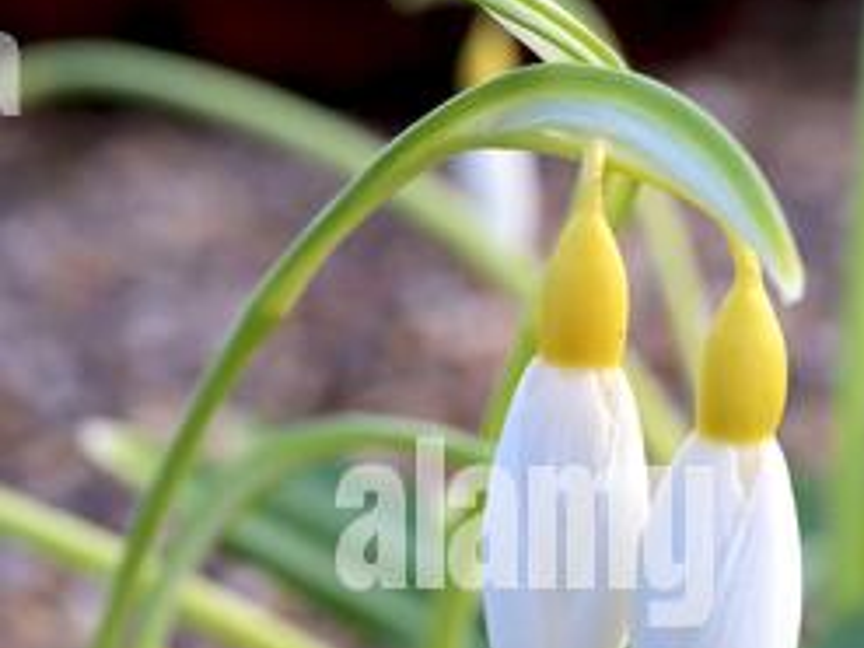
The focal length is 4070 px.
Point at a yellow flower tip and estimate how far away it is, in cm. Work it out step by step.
Location: (585, 288)
Edge pixels: (578, 366), (592, 173)
Size in pixels = √((592 - 578)² + (366 - 173)²) = 194 px
Physical size ≈ 1.1 cm
Depth = focal length · physical size / size in pixels = 4070 · 1.1 / 194 = 23.1 cm
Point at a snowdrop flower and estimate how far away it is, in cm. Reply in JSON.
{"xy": [568, 488], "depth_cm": 22.9}
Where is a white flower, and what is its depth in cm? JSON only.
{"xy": [736, 628], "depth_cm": 22.8}
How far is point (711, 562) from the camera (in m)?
0.23
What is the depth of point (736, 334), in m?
0.22
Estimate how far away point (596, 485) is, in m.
0.23
